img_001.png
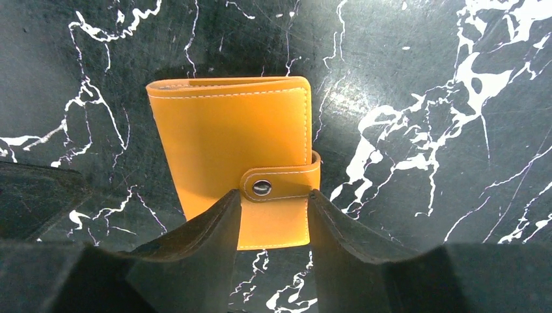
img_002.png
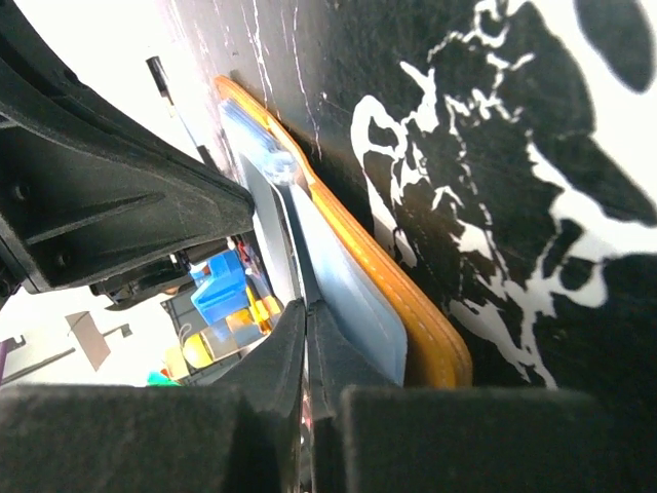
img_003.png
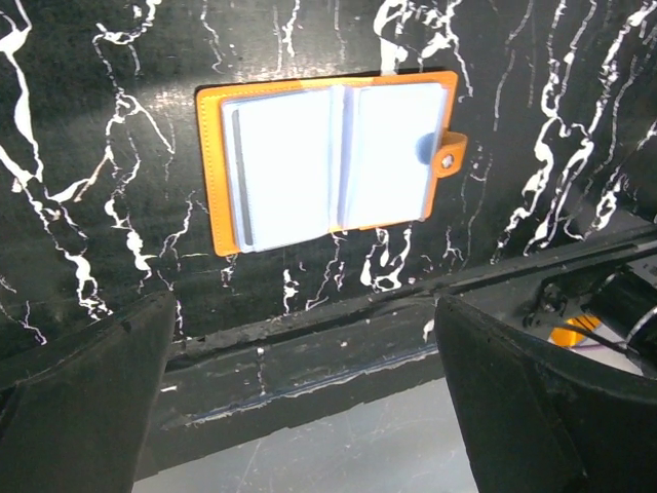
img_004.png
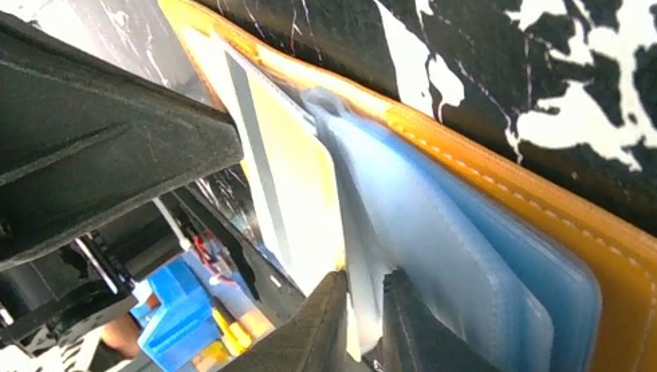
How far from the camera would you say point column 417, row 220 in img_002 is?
80 millimetres

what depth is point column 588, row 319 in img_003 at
529 millimetres

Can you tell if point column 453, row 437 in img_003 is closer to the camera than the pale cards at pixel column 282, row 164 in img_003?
No

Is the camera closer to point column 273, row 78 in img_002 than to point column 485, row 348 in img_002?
No

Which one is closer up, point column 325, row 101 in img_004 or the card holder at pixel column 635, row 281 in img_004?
The card holder at pixel column 635, row 281 in img_004

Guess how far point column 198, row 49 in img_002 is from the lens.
215 millimetres

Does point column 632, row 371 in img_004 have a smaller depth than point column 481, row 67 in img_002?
No

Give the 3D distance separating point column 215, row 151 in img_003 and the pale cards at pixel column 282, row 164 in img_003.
39 millimetres

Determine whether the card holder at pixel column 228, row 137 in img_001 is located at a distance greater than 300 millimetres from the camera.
No

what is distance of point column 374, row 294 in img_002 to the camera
92 millimetres

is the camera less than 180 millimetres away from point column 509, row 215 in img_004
Yes

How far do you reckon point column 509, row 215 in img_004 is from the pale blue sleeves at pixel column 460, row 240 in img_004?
9 millimetres

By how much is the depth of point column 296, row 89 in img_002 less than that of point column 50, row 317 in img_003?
157 millimetres

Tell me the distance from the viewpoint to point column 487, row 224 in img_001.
191 millimetres

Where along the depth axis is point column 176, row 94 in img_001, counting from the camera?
120 millimetres

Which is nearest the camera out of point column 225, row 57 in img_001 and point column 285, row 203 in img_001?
Point column 225, row 57 in img_001

